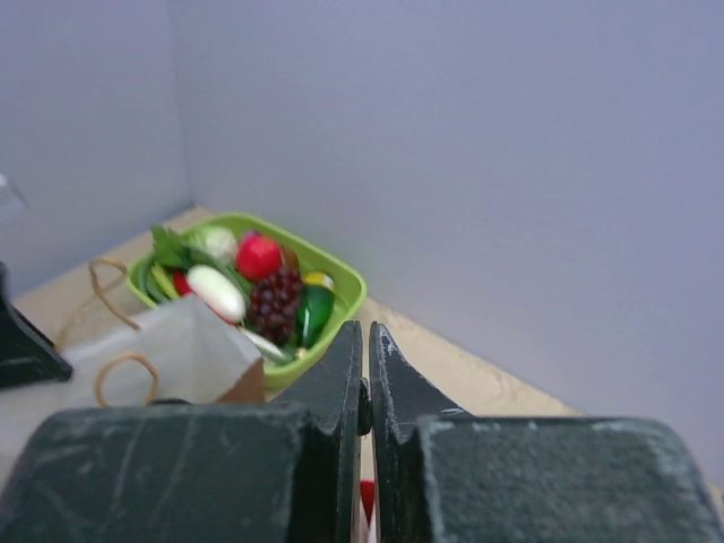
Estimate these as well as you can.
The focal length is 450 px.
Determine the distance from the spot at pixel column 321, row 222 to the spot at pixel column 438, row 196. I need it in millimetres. 253 millimetres
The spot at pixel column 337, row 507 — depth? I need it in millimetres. Depth: 62 millimetres.
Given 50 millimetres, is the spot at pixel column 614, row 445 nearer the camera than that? yep
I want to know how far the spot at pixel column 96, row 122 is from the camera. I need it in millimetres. 761 millimetres.
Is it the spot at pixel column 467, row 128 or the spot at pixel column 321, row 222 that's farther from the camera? It's the spot at pixel column 321, row 222.
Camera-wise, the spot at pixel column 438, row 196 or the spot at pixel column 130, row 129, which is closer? the spot at pixel column 438, row 196
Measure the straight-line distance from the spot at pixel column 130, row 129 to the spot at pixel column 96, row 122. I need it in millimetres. Around 66 millimetres, point to point.
